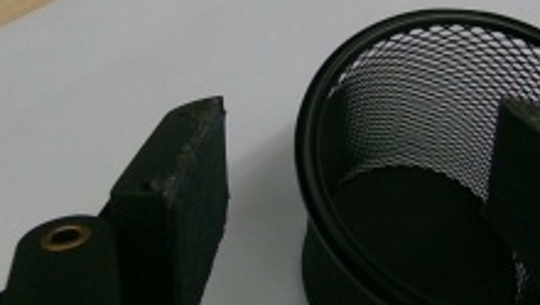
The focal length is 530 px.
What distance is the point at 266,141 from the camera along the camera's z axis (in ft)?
0.80

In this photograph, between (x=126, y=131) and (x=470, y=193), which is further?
(x=126, y=131)

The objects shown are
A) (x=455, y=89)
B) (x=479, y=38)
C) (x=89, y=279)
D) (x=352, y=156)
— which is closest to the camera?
(x=89, y=279)

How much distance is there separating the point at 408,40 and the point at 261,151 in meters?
0.09

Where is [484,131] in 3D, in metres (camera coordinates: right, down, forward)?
(0.081, -0.008, 0.195)

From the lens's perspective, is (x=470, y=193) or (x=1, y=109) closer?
(x=470, y=193)

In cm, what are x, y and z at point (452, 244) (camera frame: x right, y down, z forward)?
(7.3, 3.7, 21.2)

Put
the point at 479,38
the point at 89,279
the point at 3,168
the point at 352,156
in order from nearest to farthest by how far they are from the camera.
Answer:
the point at 89,279 → the point at 479,38 → the point at 352,156 → the point at 3,168

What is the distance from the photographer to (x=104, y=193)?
235mm

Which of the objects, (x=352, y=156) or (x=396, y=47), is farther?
(x=352, y=156)

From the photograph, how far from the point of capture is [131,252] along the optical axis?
7.4 centimetres

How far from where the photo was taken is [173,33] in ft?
0.90

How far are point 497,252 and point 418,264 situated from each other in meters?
0.03

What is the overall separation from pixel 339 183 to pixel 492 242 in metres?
0.07

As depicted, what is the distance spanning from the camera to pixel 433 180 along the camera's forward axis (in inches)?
8.82

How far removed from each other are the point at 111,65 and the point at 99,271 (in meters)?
0.22

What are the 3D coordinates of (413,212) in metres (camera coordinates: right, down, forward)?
(0.059, 0.025, 0.218)

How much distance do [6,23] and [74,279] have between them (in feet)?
0.93

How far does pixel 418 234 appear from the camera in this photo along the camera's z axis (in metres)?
0.21

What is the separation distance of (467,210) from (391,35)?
92 millimetres

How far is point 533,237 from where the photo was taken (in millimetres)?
88

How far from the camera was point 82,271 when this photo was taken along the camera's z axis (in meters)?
0.07

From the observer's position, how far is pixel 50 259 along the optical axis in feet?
0.22
